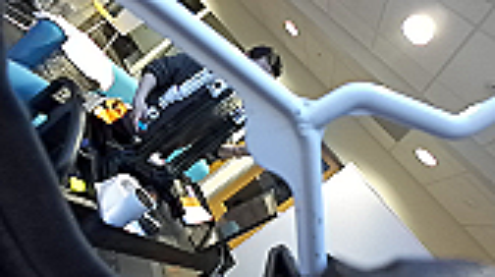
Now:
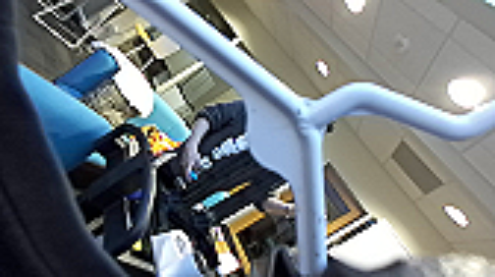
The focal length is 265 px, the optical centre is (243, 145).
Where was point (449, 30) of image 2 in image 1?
out of view
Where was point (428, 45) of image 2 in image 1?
out of view
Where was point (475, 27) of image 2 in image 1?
out of view
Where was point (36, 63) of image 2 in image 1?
out of view
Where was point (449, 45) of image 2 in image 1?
out of view
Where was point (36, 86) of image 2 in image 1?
out of view
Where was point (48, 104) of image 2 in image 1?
out of view
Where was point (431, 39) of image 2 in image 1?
out of view
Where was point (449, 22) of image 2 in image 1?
out of view
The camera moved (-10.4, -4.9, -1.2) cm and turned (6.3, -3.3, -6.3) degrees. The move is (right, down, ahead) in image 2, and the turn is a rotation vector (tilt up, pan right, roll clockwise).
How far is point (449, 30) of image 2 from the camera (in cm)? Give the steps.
Match in image 1: out of view, so can't triangulate
Estimated depth ≈ 178.4 cm
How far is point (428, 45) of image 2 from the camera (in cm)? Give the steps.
Match in image 1: out of view, so can't triangulate
Estimated depth ≈ 199.9 cm
